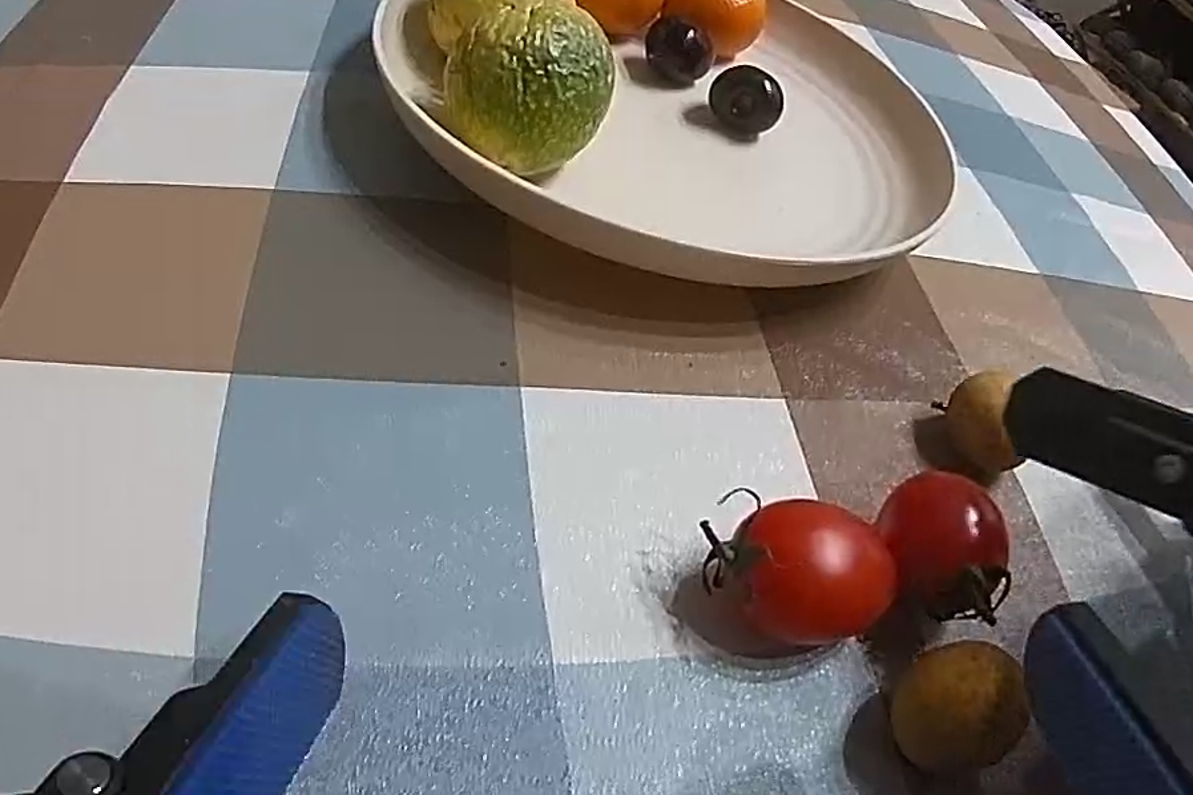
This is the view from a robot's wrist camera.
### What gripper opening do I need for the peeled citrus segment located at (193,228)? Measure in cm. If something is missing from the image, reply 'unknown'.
unknown

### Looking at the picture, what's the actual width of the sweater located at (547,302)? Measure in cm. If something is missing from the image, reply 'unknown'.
unknown

### Locate the checked table with one point. If something is missing from the image, reply 'unknown'.
(40,278)

### Do you have the tomatoes in sight? Reply YES or NO.
YES

